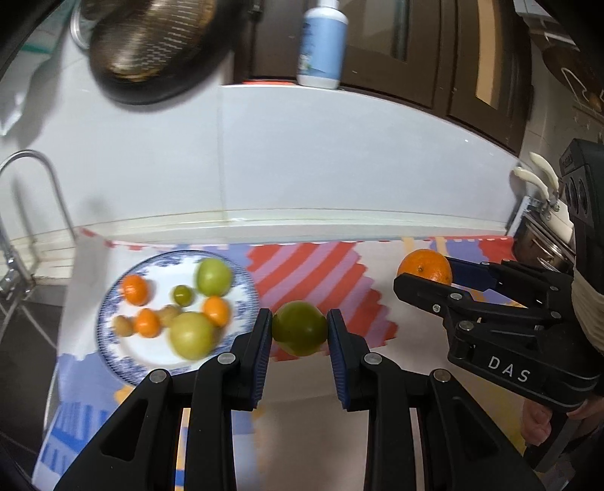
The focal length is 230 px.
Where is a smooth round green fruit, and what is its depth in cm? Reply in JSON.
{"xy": [300, 328], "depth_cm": 10.4}
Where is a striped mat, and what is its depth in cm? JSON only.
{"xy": [317, 264], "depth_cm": 34.6}
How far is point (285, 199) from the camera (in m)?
0.343
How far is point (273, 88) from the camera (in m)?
0.236
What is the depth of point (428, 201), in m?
0.385
